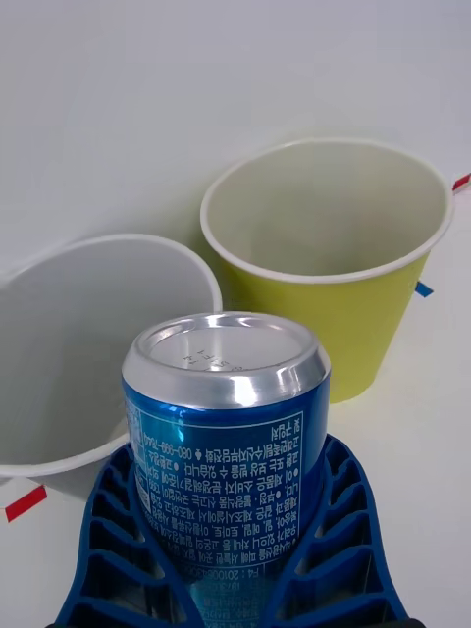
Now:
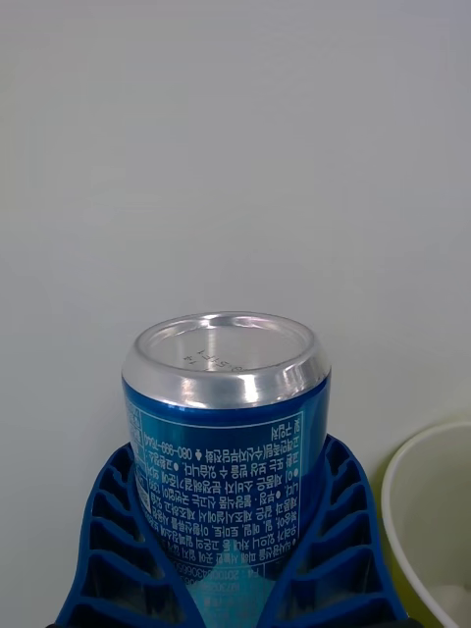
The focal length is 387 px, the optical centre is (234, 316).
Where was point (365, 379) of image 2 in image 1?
[180, 91]
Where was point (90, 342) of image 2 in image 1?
out of view
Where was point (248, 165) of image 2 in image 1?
out of view
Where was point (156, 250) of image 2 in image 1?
out of view
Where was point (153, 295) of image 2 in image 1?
out of view
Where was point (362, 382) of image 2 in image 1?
[177, 94]
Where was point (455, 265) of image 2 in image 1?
out of view
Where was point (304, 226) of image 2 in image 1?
out of view
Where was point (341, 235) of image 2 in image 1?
out of view
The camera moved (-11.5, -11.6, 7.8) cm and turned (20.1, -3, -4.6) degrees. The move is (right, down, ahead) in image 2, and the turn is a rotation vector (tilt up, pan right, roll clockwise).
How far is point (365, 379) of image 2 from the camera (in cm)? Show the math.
In image 1: (180, 91)
Lens distortion: small
Corrected for the turn = (180, 91) rotated by (-20.1, 3, 4.6) degrees = (217, 245)
Parallax in x = 217 - 365 = -148 px
Pixels from centre = 217 - 234 = -17 px
Depth = (focal length * move right - pixels from centre * move ahead) / parallax = (387 * (-11.5) - (-17) * 7.8) / (-148) = (-4450.5 - (-132.6)) / (-148) = -4317.9 / (-148) = 29.2 cm
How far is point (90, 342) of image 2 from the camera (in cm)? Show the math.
In image 1: out of view, so can't triangulate
Depth by eye ≈ 20.4 cm
